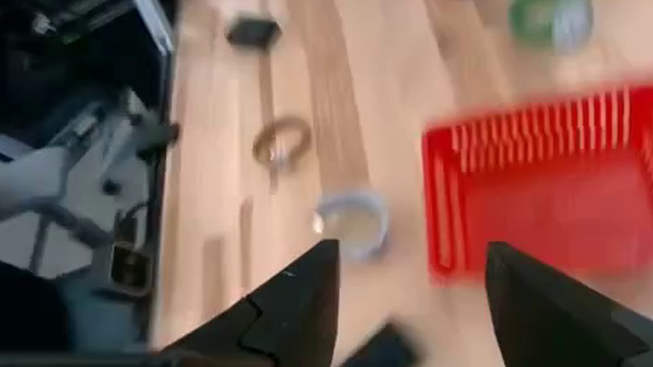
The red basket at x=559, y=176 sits 25.9 cm from the gripper's fingertips.
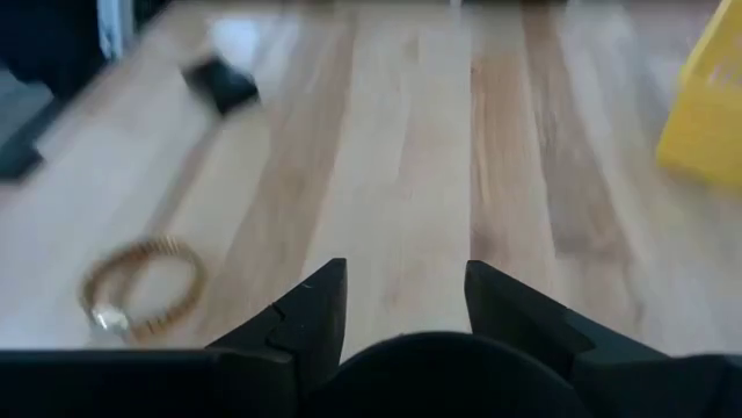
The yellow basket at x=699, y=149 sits 19.8 cm from the gripper's fingertips.
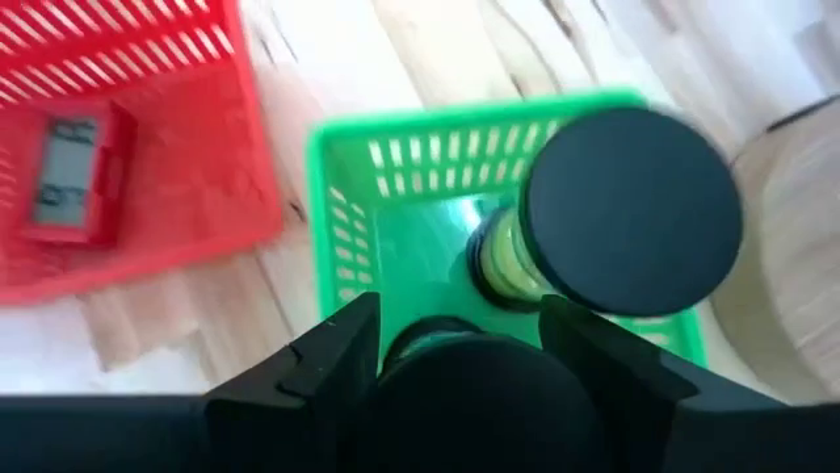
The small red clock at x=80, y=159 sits 17.8 cm from the gripper's fingertips.
